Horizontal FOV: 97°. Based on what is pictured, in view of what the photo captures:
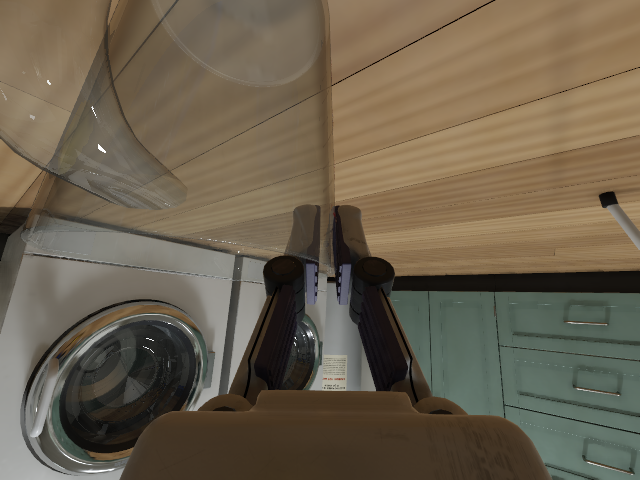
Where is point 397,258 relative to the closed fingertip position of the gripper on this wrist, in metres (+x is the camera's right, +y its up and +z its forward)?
(0.306, -0.073, 0.995)

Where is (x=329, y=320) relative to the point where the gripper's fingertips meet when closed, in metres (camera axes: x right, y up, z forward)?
(0.059, -0.529, 1.727)

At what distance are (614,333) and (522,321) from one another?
282 millimetres

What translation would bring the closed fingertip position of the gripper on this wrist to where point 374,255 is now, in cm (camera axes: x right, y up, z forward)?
(20.8, -5.9, 95.9)

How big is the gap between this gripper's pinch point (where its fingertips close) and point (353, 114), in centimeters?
22.1

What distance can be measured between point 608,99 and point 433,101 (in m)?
0.160

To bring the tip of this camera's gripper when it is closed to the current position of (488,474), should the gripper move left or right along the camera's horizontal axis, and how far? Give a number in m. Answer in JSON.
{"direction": "right", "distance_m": 0.023}

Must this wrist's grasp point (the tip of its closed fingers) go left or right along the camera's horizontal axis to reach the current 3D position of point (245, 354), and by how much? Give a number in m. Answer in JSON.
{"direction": "left", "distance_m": 0.025}

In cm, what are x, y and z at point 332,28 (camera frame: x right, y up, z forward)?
(0.9, 16.0, 21.4)

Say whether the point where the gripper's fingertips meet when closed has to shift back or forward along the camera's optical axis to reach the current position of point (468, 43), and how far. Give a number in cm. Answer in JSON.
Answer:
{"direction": "forward", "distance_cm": 8.3}

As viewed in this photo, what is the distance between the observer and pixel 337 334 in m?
1.849

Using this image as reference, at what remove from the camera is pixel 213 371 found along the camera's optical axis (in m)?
1.037

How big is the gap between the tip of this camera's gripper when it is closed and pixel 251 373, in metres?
0.073

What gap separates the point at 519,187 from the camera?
45.7cm

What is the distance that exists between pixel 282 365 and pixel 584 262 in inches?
52.27

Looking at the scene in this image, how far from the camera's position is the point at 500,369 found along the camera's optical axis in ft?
4.121

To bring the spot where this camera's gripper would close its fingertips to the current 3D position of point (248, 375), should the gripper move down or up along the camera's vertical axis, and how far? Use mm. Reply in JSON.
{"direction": "down", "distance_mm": 36}

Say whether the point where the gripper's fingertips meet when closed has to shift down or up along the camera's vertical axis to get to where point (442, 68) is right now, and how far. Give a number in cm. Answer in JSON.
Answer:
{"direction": "up", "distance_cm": 14.8}

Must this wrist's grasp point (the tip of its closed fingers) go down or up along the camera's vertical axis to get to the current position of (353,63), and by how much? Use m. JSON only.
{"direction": "up", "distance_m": 0.152}

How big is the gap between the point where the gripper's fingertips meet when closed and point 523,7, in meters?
0.215
